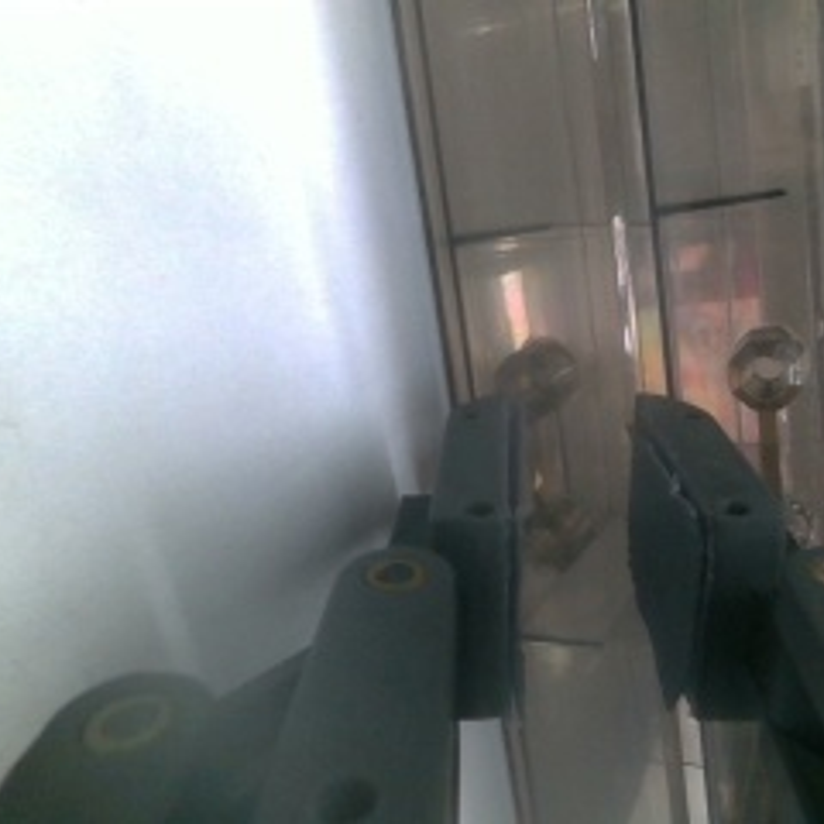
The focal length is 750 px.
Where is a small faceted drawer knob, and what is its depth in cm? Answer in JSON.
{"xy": [767, 375], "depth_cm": 10.3}
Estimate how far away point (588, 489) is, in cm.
11.0
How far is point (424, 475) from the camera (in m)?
0.113
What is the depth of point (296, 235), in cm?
9.4
